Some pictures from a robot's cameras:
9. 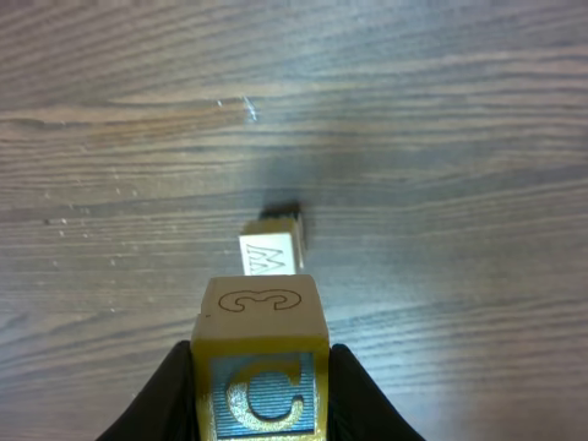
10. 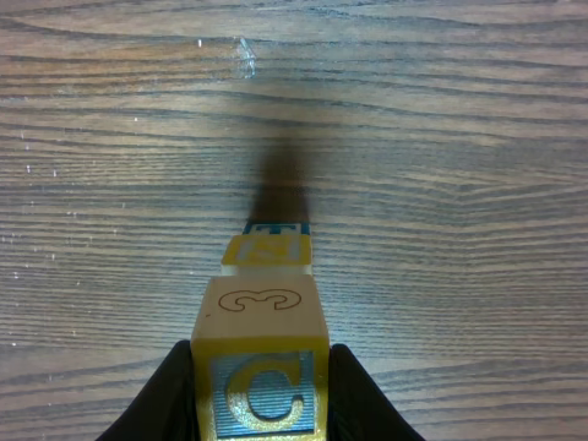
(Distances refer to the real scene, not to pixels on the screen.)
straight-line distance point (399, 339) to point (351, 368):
0.135 meters
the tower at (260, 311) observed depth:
0.092 meters
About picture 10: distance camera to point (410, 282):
0.193 meters
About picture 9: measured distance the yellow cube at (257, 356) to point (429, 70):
0.221 meters
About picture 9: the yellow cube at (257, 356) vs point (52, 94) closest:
the yellow cube at (257, 356)
